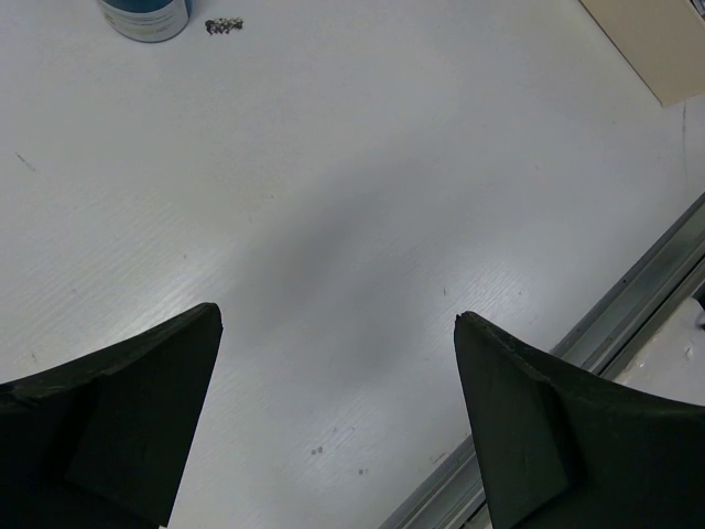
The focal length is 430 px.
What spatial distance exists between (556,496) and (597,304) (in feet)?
1.252

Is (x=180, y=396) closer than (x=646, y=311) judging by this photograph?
Yes

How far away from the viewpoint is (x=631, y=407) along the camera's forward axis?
6.4 cm

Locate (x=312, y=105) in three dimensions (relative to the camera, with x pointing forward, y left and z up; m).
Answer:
(0.344, 0.032, 0.130)

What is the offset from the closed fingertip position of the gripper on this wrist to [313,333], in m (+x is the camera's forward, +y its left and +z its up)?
(0.188, 0.024, -0.034)

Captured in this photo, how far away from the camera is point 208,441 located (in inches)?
12.46

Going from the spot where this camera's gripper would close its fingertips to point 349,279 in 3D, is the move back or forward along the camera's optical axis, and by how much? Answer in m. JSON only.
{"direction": "forward", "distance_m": 0.196}

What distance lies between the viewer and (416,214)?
14.23 inches

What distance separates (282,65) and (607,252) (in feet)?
1.107

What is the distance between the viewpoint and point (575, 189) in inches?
15.76

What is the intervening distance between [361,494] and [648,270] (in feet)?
1.122

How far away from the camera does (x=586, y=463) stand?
0.213 ft

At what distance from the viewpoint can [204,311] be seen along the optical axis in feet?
0.453

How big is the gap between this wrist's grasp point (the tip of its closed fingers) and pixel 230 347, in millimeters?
197

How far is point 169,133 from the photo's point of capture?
1.041 ft

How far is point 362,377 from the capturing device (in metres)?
0.346

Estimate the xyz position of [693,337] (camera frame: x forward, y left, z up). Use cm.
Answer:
(42.1, -33.5, -6.8)

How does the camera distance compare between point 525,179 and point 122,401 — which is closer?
point 122,401

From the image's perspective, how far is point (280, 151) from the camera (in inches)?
13.25

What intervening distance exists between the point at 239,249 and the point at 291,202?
54 millimetres

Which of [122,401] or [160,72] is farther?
[160,72]

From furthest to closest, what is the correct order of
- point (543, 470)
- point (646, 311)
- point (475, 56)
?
point (646, 311), point (475, 56), point (543, 470)

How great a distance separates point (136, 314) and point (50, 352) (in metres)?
0.060

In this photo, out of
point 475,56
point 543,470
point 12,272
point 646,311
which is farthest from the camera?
point 646,311

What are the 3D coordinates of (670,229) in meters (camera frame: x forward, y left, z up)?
(0.427, -0.317, 0.039)

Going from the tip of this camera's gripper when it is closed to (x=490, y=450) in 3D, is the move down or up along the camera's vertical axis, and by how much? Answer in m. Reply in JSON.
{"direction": "down", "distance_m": 0.030}

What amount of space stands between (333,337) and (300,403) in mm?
56
